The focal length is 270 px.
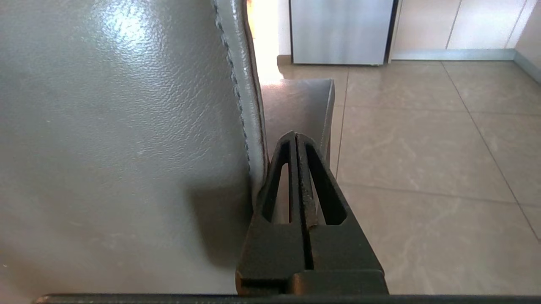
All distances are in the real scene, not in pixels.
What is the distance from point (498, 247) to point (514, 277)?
0.284 feet

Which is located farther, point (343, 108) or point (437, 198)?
point (343, 108)

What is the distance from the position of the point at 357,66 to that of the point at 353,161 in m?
0.983

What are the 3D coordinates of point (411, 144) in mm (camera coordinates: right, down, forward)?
(597, -45, 1190)

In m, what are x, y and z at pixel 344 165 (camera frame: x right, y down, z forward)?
(0.286, 0.044, 1.119)

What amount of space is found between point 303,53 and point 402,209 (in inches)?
51.86

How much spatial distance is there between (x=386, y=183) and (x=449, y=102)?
0.739 metres

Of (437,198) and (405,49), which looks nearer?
(437,198)

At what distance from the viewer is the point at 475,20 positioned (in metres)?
1.591

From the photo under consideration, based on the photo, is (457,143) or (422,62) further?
(422,62)

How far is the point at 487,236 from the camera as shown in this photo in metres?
0.834

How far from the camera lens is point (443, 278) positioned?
29.42 inches

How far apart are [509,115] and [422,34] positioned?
0.723m

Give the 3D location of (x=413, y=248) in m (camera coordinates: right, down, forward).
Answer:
(0.418, 0.282, 0.821)

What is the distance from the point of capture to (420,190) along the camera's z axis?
0.989 metres

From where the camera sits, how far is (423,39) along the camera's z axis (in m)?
1.724

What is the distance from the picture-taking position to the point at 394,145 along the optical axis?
1.199 metres

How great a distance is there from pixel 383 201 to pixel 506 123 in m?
0.801

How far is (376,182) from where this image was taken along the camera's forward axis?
1.035 meters

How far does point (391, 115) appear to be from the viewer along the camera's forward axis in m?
1.371

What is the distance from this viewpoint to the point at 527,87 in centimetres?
147.3
